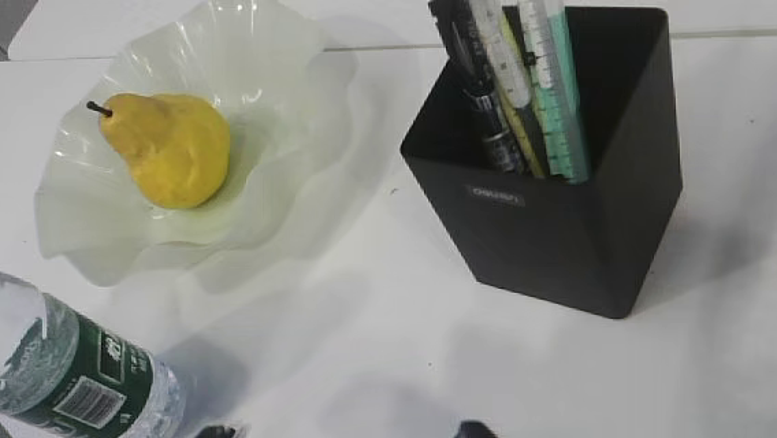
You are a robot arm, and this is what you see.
Nudging the black pen holder at (572, 218) so it sits further from the image's vertical centre line means moving it which way, left or right? Answer: right
If this photo were rotated 360 degrees, which side would the black pen holder at (572, 218) be on, right or left? Answer: right
Which half of the picture would contain the yellow pear, right or left, after a flip that keeps the left and right edges where they are? Answer: left
Would the yellow pear have to move leftward in the picture to reach its centre? Answer: no
